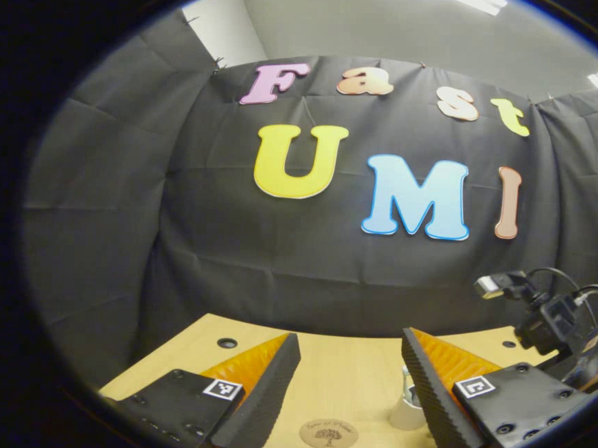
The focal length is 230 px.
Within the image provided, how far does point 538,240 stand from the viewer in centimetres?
56.2

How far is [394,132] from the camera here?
757 millimetres

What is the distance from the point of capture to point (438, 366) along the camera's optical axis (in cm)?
7.0

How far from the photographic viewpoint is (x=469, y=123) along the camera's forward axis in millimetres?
689

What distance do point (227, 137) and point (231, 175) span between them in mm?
226

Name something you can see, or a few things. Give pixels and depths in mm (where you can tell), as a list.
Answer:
- desktop [337, 377]: 408 mm
- cup [404, 413]
- coaster [328, 435]

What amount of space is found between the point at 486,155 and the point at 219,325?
1301 mm

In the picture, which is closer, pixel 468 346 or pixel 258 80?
pixel 468 346

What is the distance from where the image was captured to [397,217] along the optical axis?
71.9 centimetres

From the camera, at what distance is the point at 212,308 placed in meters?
0.811

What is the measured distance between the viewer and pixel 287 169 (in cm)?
82.7

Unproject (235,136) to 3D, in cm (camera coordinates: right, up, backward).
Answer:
(-30.2, 43.6, -89.3)

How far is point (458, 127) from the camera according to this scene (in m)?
0.701

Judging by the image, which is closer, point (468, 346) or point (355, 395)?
point (355, 395)

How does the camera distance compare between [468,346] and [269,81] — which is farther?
[269,81]

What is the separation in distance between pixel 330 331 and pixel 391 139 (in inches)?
34.35

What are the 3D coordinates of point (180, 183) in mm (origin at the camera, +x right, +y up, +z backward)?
(-559, 211, -903)

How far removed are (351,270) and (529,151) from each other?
3.825ft
